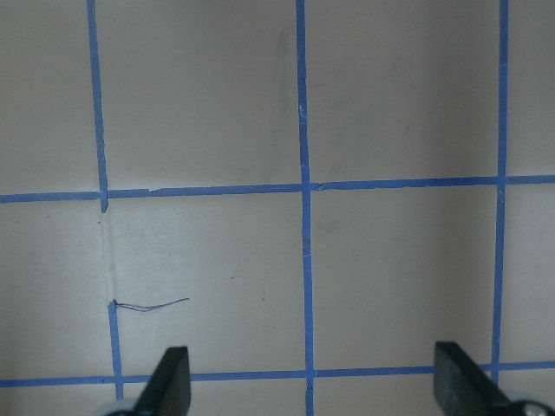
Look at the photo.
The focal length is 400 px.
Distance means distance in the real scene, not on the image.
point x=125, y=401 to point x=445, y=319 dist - 0.425 m
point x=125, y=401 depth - 0.522 m
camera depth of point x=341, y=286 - 0.506 m
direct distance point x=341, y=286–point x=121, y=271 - 0.275 m
